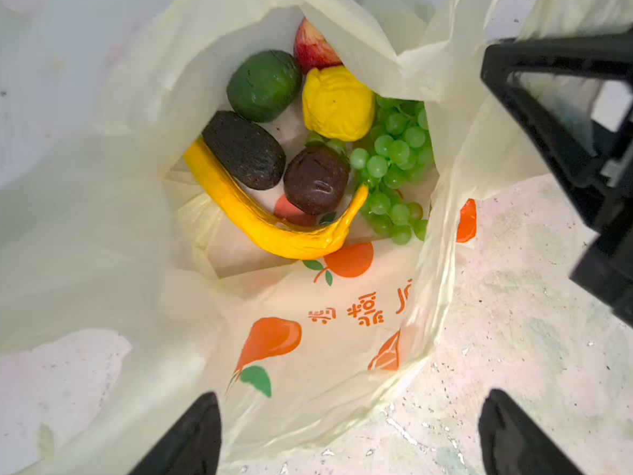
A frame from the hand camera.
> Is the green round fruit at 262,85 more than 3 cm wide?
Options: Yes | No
Yes
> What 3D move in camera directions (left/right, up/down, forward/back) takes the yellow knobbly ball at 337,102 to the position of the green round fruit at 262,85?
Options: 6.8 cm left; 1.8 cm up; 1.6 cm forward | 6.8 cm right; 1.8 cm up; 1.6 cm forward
6.8 cm left; 1.8 cm up; 1.6 cm forward
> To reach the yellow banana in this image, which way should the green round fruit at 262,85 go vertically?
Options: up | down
down
